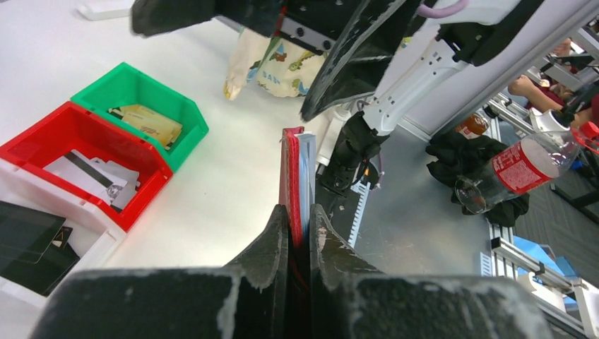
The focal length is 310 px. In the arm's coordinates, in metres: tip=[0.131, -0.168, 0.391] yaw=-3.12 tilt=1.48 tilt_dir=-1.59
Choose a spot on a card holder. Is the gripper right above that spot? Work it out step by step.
Card holder: pixel (294, 173)
Spot straight below the gripper: (202, 319)
Gap right in the picture ~ -0.017 m, ignoring height (the point only appears right of the landing spot because of the viewpoint)
Gap up in the picture ~ -0.008 m, ignoring height (the point only appears above the landing spot because of the viewpoint)
Picture right, in the arm's axes = (cos(yaw), sin(yaw)) = (cos(-3.12), sin(-3.12)) = (-1.000, -0.022)
Picture up, in the arm's axes = (-sin(yaw), cos(yaw)) = (0.022, -1.000)
Move = gap right * picture right + gap up * picture up = -0.017 * (-1.000, -0.022) + (-0.008) * (0.022, -1.000) = (0.017, 0.008) m
Target = tip + move = (0.131, -0.168) + (0.017, 0.008) = (0.148, -0.160) m
Distance to move = sqrt(0.017**2 + 0.008**2) = 0.019 m
Lined up (within 0.02 m)? 0.019 < 0.02, so yes
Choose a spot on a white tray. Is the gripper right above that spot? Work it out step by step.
White tray: pixel (92, 244)
Spot straight below the gripper: (202, 319)
Gap right in the picture ~ -0.169 m
Gap up in the picture ~ 0.089 m
Picture right, in the arm's axes = (cos(yaw), sin(yaw)) = (cos(-3.12), sin(-3.12)) = (-1.000, -0.022)
Picture up, in the arm's axes = (-sin(yaw), cos(yaw)) = (0.022, -1.000)
Move = gap right * picture right + gap up * picture up = -0.169 * (-1.000, -0.022) + 0.089 * (0.022, -1.000) = (0.171, -0.085) m
Target = tip + move = (0.131, -0.168) + (0.171, -0.085) = (0.302, -0.253) m
Distance to move = sqrt(0.171**2 + (-0.085)**2) = 0.191 m
Lined up (within 0.02 m)? 0.191 >= 0.02, so no
